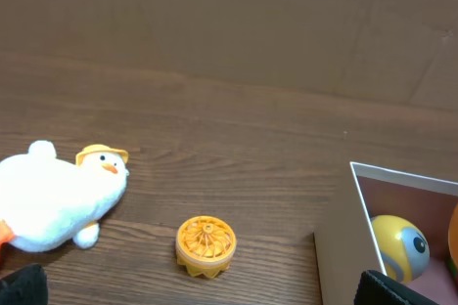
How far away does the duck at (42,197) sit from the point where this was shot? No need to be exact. about 24 cm
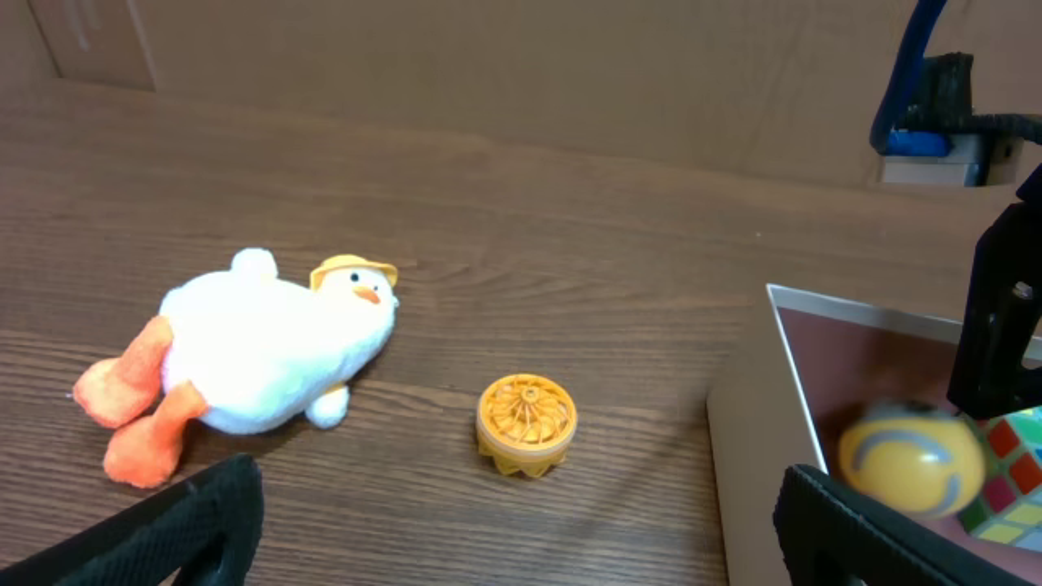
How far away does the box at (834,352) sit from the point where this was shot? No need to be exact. about 28 cm
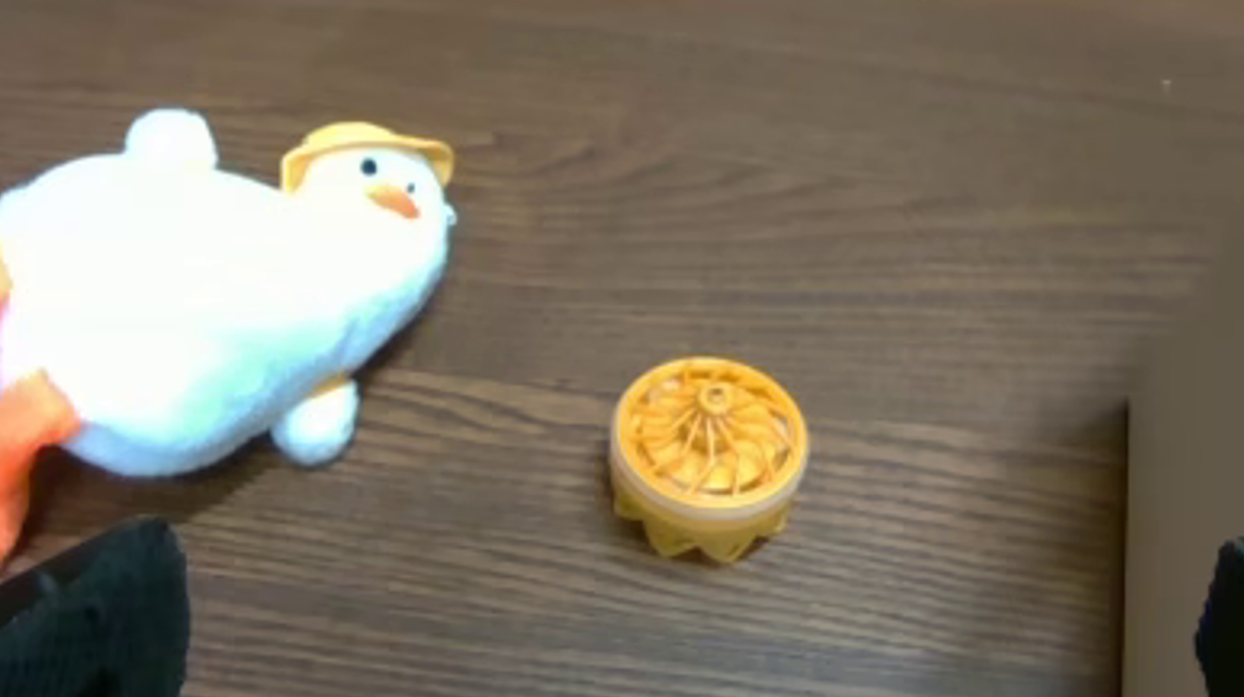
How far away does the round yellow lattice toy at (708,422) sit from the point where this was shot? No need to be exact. about 27 cm
